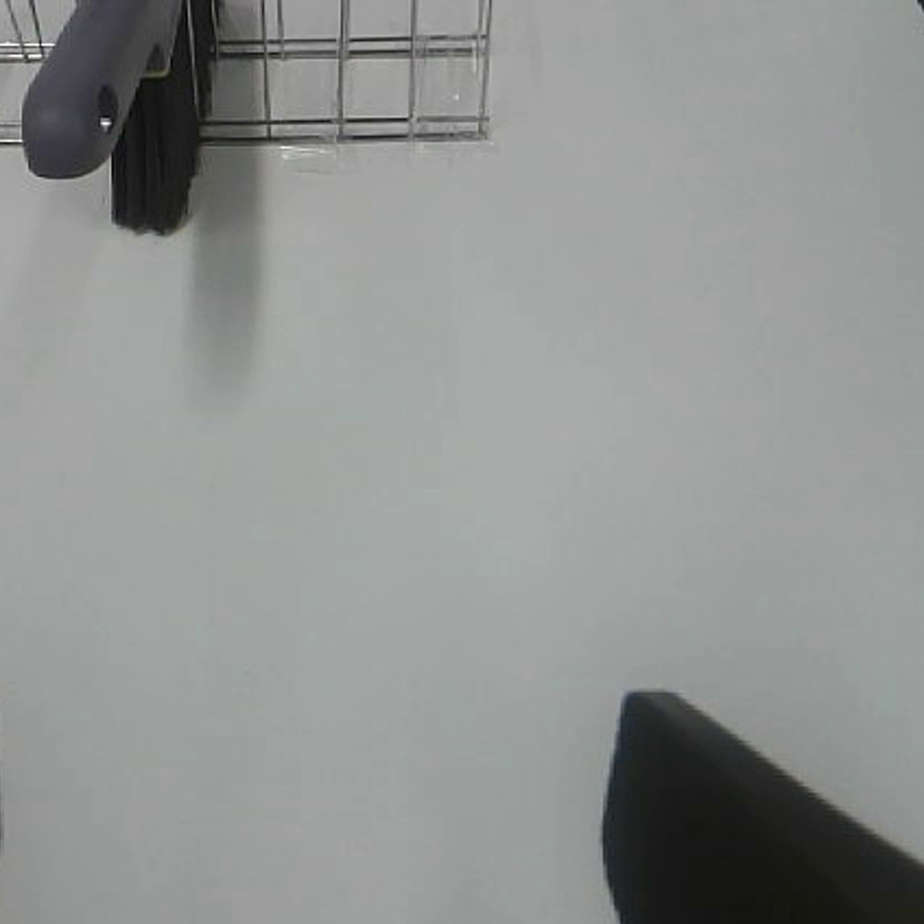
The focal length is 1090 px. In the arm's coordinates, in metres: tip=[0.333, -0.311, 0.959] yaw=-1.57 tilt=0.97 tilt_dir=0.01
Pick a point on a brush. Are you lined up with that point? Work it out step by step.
Brush: at (116, 75)
Where the gripper would land if lowered straight down: below the picture
Gap right in the picture ≈ -0.059 m
Gap up in the picture ≈ 0.286 m
Picture right, in the arm's axes = (cos(yaw), sin(yaw)) = (cos(-1.57), sin(-1.57)) = (0.001, -1.000)
Picture up, in the arm's axes = (-sin(yaw), cos(yaw)) = (1.000, 0.001)
Move = gap right × picture right + gap up × picture up = -0.059 × (0.001, -1.000) + 0.286 × (1.000, 0.001) = (0.286, 0.059) m
Goal = tip + move = (0.333, -0.311) + (0.286, 0.059) = (0.619, -0.252) m
Length of the move = √(0.286² + 0.059²) = 0.292 m
Lined up (within 0.02 m)? 0.292 ≥ 0.02, so no
